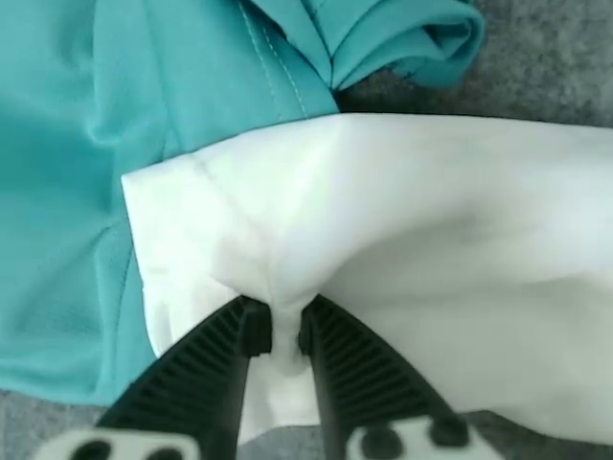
range the spot at column 88, row 353 to the white shirt @ column 431, row 241 (millimetres):
119
the white shirt @ column 431, row 241 depth value (millimetres):
128
estimated depth of the spot at column 31, row 354 (millimetres):
147
the spot at column 34, row 440/the spot at column 175, row 421 closer to camera:
spot at column 175, row 421
the teal shirt @ column 67, row 192 depth (from camera) (millimetres):
144
distance the spot at column 31, row 354 to the teal shirt @ column 67, row 192 (millimetres):
57
